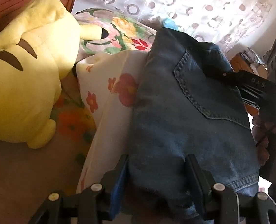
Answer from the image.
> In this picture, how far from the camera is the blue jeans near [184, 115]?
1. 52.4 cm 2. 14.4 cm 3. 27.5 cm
2.
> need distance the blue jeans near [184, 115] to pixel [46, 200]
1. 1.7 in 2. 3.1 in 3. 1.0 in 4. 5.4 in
4.
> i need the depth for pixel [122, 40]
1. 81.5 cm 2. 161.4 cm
1.
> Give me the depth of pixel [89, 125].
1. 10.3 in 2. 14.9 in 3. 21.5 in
2.
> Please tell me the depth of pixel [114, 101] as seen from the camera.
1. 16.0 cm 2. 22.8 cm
1.
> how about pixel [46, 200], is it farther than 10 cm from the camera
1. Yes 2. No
2.
